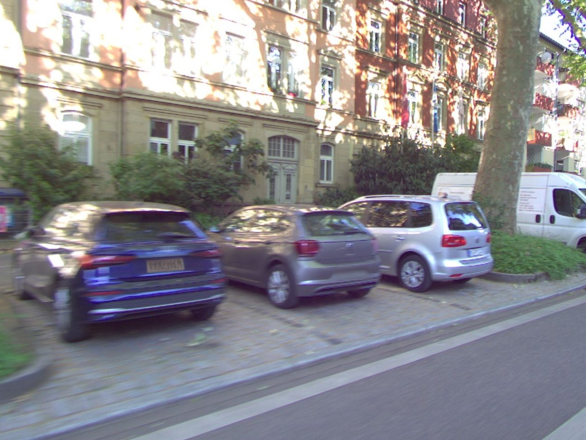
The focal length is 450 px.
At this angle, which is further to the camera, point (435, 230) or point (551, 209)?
point (551, 209)

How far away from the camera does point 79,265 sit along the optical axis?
4.65 m

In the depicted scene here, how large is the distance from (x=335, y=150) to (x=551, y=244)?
1320 cm

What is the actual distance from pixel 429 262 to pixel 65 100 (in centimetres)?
1283

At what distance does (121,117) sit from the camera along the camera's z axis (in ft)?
52.2

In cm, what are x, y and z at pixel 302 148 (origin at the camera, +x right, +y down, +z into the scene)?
(43, -307, 2015)

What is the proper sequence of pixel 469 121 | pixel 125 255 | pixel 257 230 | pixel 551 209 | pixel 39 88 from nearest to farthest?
pixel 125 255
pixel 257 230
pixel 551 209
pixel 39 88
pixel 469 121

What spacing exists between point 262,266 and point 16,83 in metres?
11.8

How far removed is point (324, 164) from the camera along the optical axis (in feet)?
73.8

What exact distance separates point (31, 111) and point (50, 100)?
646 mm

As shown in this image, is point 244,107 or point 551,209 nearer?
point 551,209

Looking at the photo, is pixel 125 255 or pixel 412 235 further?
pixel 412 235

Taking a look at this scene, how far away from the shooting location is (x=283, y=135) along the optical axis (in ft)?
64.5

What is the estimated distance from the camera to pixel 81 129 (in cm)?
1538

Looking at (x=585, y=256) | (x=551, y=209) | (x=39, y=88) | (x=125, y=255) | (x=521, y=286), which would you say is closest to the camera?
(x=125, y=255)

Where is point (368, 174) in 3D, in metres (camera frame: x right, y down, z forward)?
(3.64, -2.10, 21.69)

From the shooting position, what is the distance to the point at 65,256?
15.9 feet

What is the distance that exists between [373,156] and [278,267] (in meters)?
16.1

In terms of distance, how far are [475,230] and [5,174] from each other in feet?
35.7

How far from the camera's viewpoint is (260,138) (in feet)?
61.5

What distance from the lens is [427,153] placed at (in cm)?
2094

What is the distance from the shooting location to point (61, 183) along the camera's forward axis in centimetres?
1215

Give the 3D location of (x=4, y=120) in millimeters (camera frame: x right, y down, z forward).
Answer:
(-8636, -2874, 13873)
